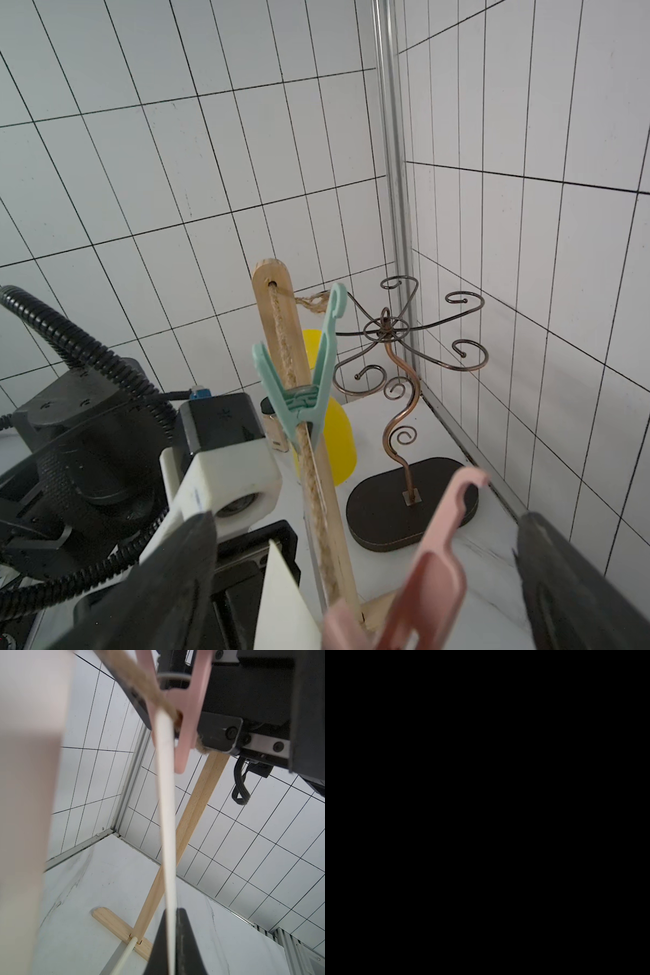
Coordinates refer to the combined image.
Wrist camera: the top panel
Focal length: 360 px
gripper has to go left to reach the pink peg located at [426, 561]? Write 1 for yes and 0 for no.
0
